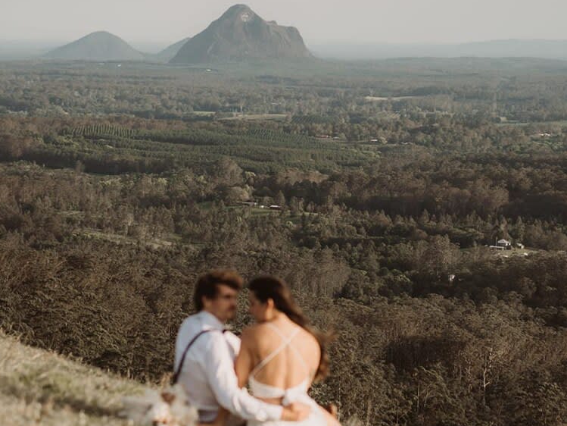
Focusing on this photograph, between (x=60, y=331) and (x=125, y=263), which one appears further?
(x=125, y=263)

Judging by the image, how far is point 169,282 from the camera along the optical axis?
172 ft

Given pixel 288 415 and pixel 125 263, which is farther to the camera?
pixel 125 263

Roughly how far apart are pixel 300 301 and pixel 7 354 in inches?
1553

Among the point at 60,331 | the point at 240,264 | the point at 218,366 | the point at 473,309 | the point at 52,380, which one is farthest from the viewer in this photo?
the point at 240,264

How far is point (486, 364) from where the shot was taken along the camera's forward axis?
39203 millimetres

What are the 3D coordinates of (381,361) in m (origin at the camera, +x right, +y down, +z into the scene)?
(4.29, 6.44, 37.19)

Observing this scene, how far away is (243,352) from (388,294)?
6381 centimetres

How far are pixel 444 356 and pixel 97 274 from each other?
1929 cm

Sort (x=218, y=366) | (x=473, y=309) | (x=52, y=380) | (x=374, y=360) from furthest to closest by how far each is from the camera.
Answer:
(x=473, y=309), (x=374, y=360), (x=52, y=380), (x=218, y=366)

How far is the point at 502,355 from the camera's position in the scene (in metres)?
40.4

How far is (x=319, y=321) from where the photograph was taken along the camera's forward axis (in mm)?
44348

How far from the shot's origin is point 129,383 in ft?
36.4

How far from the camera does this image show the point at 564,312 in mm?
59345

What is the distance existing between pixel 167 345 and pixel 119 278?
20.9m

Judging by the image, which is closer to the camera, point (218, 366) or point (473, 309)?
point (218, 366)

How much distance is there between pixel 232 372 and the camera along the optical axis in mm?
7703

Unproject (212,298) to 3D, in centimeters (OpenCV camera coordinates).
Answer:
(-66, 79, 799)

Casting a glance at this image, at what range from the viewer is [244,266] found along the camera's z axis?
7307cm

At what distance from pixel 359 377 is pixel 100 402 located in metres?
21.6

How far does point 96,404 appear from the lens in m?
8.88

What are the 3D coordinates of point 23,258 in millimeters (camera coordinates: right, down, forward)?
(-14841, 2571, 49280)

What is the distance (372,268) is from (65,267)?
3503 cm
